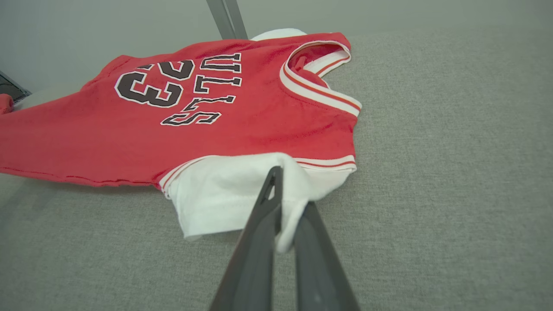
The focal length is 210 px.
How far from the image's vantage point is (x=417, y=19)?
525 mm

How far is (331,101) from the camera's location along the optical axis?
8.36 inches

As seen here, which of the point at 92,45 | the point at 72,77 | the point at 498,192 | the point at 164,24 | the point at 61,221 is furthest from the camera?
the point at 72,77

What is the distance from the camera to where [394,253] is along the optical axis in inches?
5.71

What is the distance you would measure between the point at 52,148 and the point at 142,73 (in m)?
0.14

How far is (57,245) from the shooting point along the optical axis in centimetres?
19.9

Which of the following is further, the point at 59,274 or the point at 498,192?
the point at 59,274

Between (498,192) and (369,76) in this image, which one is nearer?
(498,192)

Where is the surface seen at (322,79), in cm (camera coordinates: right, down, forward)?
(5.2, -8.5, 24.2)

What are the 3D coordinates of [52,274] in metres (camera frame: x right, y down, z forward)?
(-0.209, 0.112, 0.185)

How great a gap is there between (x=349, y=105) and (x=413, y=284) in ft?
0.51

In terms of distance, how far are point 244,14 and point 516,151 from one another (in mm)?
618

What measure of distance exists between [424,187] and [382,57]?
18.1 cm

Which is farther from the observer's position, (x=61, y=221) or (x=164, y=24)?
(x=164, y=24)

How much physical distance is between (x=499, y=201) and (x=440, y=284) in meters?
0.08

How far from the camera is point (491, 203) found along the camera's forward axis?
0.494ft

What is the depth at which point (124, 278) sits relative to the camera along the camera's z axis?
0.558 ft

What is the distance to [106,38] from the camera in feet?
2.16

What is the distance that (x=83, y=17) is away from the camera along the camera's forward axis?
607 mm

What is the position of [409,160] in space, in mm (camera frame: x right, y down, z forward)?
(113, 5, 179)

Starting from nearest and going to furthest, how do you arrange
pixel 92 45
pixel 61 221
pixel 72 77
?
pixel 61 221
pixel 92 45
pixel 72 77

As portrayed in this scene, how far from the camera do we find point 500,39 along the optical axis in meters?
0.26

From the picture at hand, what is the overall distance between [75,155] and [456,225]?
370 millimetres
